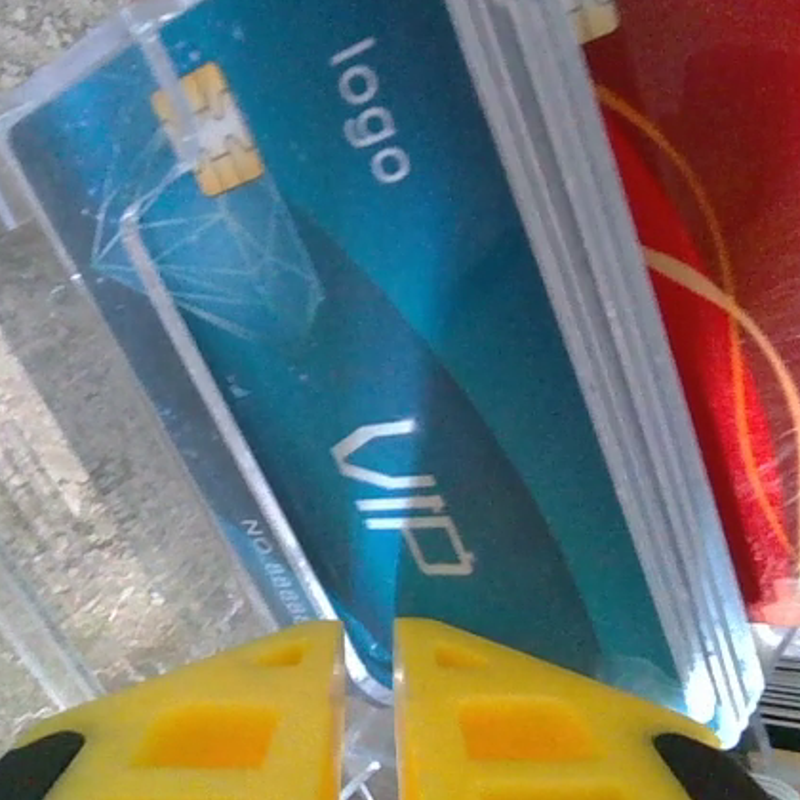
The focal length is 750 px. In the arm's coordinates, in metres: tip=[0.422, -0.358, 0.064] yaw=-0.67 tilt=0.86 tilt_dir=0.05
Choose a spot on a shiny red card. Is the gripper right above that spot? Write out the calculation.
Shiny red card: pixel (768, 206)
Where the gripper would land: (198, 601)
Offset right in the picture ~ 0.011 m
Offset up in the picture ~ 0.049 m
Picture right, in the arm's axes = (cos(yaw), sin(yaw)) = (cos(-0.67), sin(-0.67)) = (0.784, -0.621)
Picture up, in the arm's axes = (-sin(yaw), cos(yaw)) = (0.621, 0.784)
Move = offset right * picture right + offset up * picture up = 0.011 * (0.784, -0.621) + 0.049 * (0.621, 0.784) = (0.039, 0.032) m
Goal = tip + move = (0.422, -0.358) + (0.039, 0.032) = (0.461, -0.326) m
Length of the move = sqrt(0.039**2 + 0.032**2) = 0.050 m
Lined up (within 0.02 m)? 0.050 >= 0.02, so no
